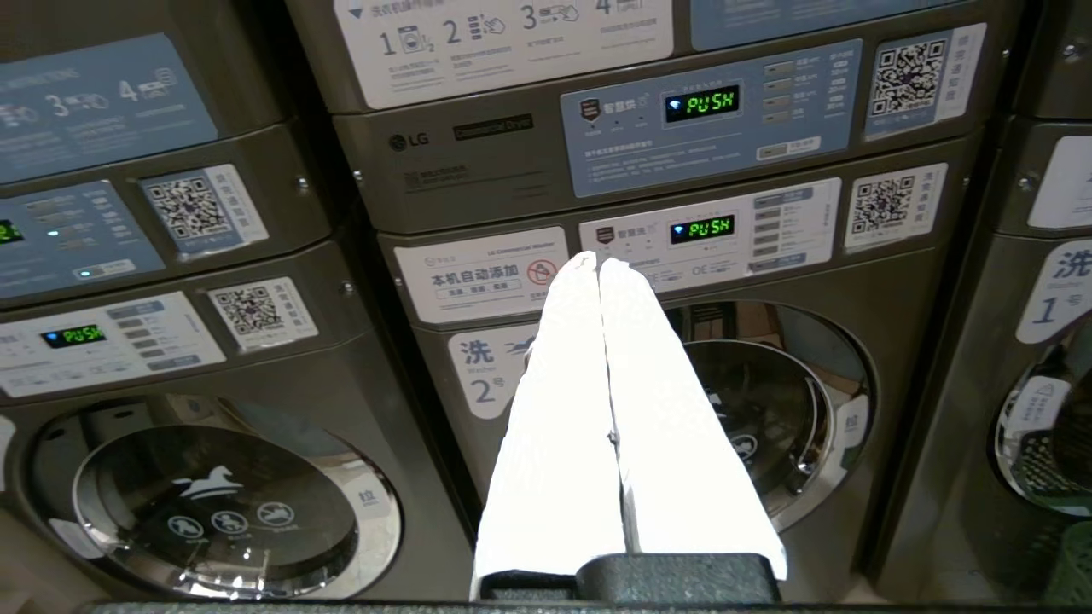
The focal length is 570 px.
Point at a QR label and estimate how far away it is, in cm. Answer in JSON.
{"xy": [263, 309], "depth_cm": 65.9}
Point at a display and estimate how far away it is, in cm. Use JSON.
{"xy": [706, 103], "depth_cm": 53.6}
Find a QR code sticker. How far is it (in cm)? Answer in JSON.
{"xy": [911, 65], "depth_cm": 53.3}
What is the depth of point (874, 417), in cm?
83.4
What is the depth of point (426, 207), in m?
0.589
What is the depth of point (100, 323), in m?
0.649
